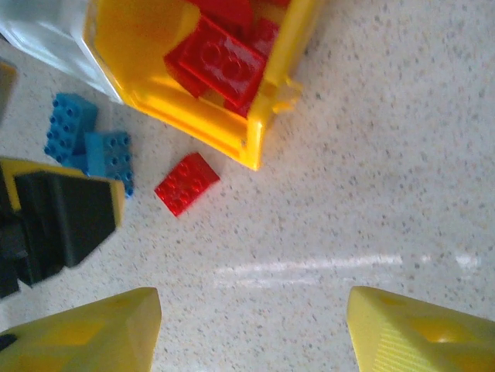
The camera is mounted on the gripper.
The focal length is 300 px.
<question>Horizontal alignment with the yellow-orange bin at 129,34 requires moving which way, left or right?</question>
<answer>Left</answer>
<question>Where does the yellow-orange bin at 129,34 lie vertically with respect to the gripper's line of approach, according to the wrist camera?</question>
<answer>Up by 7.6 centimeters</answer>
<question>What's the approach distance from the fingertips to the yellow-orange bin at 129,34?</question>
<answer>14.8 centimeters</answer>
